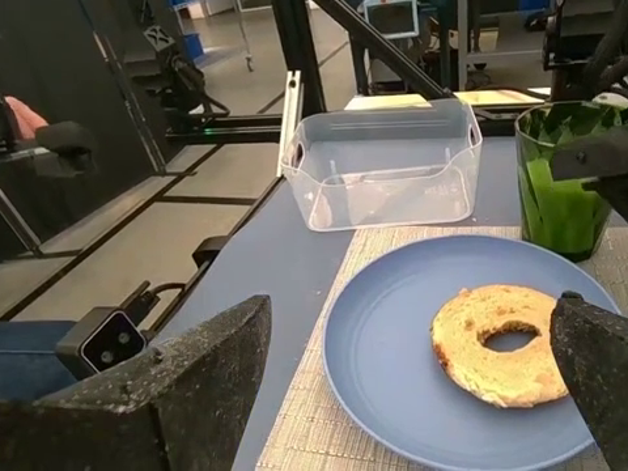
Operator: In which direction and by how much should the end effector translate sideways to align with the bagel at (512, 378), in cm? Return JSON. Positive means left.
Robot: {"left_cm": -7.3}
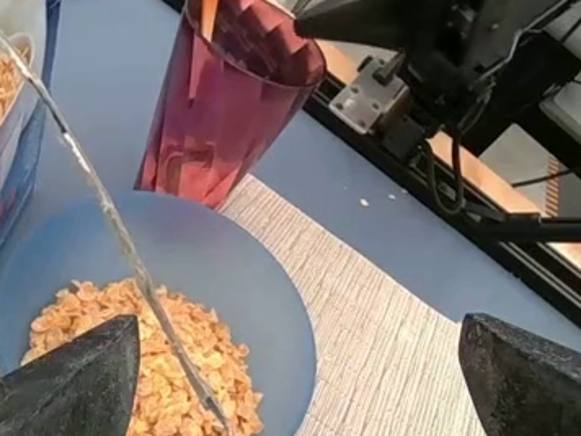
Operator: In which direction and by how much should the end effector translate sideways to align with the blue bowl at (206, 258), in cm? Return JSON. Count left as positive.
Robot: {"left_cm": 4.2}
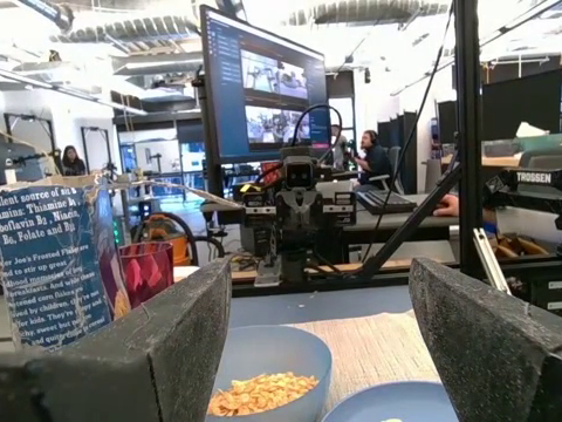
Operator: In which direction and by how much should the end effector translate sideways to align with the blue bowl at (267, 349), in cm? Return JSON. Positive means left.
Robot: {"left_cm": 3.8}
